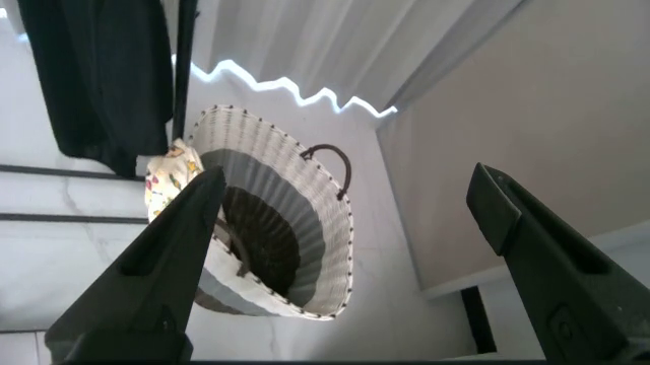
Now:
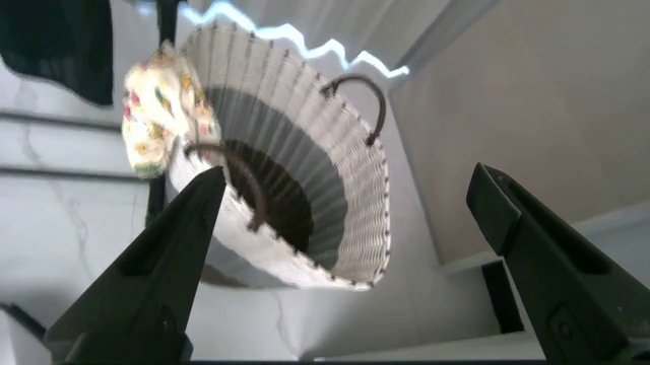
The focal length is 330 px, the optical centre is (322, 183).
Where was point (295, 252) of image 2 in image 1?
[272, 293]
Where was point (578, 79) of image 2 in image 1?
[530, 131]
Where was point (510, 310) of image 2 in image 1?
[485, 333]
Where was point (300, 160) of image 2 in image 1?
[288, 205]
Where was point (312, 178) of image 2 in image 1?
[298, 220]
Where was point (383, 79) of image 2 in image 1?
[372, 119]
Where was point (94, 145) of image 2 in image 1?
[119, 192]
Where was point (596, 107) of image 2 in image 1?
[544, 156]
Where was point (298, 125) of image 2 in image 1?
[285, 178]
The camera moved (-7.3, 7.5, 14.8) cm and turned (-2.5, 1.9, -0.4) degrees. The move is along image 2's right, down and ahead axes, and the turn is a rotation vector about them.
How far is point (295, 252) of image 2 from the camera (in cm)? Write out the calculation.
Same point in image 1: (272, 293)
Lens distortion: small
Without the rotation = (272, 293) rotated by (2.5, -1.9, 0.4) degrees = (261, 277)
Shift in x = 261 - 295 = -34 px
Pixels from centre = 261 - 322 = -61 px
Depth = (focal length * move right - pixels from centre * move ahead) / shift = (330 * (-7.3) - (-61) * 14.8) / (-34) = (-2409 - (-902.8)) / (-34) = -1506.2 / (-34) = 44.3 cm
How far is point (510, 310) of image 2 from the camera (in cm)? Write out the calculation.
Same point in image 1: (485, 333)
Lens distortion: small
Without the rotation = (485, 333) rotated by (2.5, -1.9, 0.4) degrees = (468, 315)
Shift in x = 468 - 510 = -42 px
Pixels from centre = 468 - 322 = 146 px
Depth = (focal length * move right - pixels from centre * move ahead) / shift = (330 * (-7.3) - 146 * 14.8) / (-42) = (-2409 - 2160.8) / (-42) = -4569.8 / (-42) = 108.8 cm
